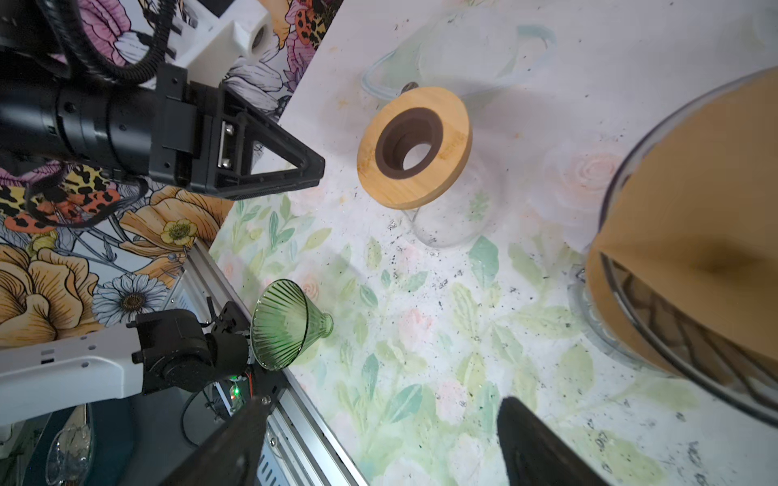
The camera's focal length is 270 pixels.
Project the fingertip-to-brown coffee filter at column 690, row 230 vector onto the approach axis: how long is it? 4.5 cm.
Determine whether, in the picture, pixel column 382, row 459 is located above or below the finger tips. Below.
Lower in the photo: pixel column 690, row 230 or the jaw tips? The jaw tips.
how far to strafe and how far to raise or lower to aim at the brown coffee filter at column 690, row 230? Right 13.2 cm, up 4.6 cm.
